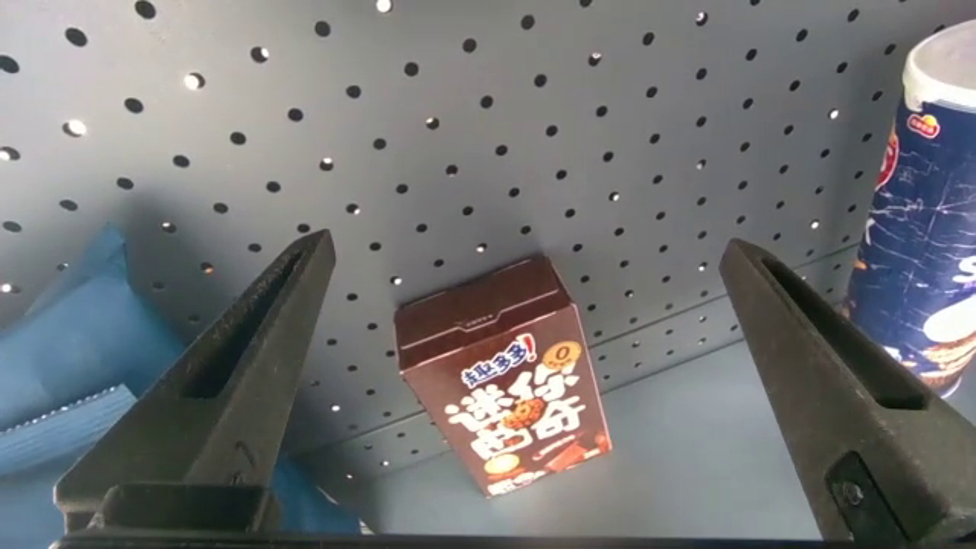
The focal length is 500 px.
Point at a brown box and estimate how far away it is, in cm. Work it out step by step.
Position in the image: (496, 368)
Opposite edges: (428, 409), (586, 349)
Size in pixels = sqrt((586 - 428)**2 + (409 - 349)**2) = 169 px
Real size ~ 8.8 cm
Depth = focal length * real size / size in pixels = 500 * 8.8 / 169 = 26.0 cm
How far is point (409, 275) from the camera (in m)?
0.262
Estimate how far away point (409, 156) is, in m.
0.223
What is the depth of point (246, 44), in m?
0.183
